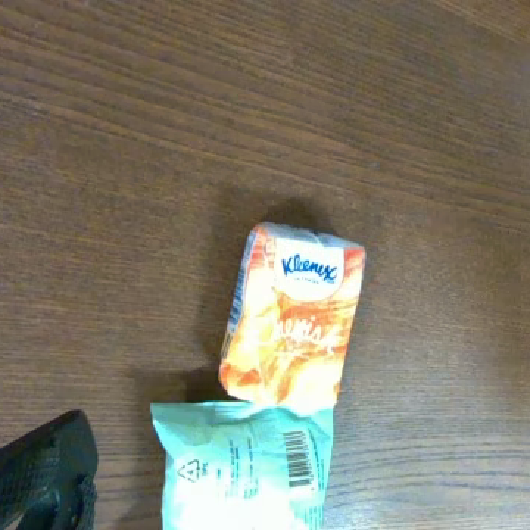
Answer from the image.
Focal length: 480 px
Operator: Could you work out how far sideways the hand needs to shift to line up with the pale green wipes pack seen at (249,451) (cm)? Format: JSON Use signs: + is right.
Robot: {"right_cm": -3.5}
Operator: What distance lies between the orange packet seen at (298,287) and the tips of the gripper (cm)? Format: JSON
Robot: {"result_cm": 11.7}
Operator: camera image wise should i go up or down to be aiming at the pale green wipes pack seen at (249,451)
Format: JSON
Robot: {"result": "down"}
